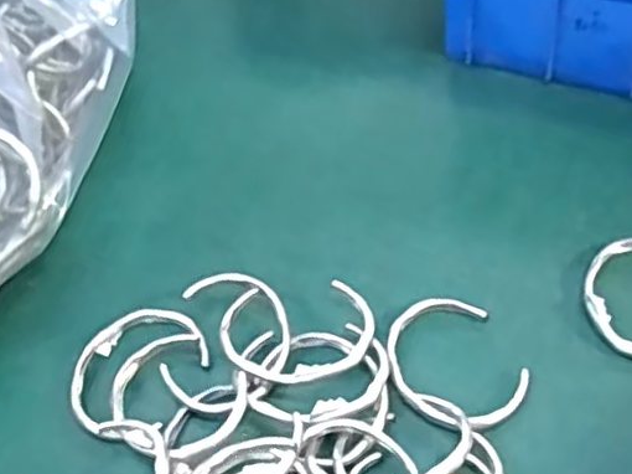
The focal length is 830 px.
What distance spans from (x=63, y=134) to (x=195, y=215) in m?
0.088

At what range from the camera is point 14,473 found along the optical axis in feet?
1.152

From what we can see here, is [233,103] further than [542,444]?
Yes

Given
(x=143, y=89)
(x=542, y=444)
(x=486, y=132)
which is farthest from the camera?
(x=143, y=89)

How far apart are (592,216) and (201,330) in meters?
0.201

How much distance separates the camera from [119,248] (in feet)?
1.415

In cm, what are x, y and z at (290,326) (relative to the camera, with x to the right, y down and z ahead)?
(-1.2, 4.2, 38.1)

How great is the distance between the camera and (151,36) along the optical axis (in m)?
0.551

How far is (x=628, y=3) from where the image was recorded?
1.404ft

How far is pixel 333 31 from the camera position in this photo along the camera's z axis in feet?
1.746

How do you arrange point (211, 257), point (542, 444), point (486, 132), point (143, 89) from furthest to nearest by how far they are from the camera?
point (143, 89) → point (486, 132) → point (211, 257) → point (542, 444)

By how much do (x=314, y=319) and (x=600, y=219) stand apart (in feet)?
0.496

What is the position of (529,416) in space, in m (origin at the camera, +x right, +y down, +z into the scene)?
(0.090, 0.076, 0.344)

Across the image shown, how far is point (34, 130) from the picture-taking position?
45.1cm

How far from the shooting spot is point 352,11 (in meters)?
0.540

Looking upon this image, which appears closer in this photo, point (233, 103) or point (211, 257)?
point (211, 257)

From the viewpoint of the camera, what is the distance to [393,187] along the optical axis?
0.442 m

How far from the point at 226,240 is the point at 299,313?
66 millimetres

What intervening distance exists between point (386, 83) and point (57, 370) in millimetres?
249

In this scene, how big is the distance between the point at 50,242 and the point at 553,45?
11.31 inches

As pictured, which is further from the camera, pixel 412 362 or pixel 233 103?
pixel 233 103

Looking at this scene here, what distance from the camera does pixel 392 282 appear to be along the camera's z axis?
401 millimetres

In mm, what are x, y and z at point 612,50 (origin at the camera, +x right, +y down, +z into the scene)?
(157, -97, 449)
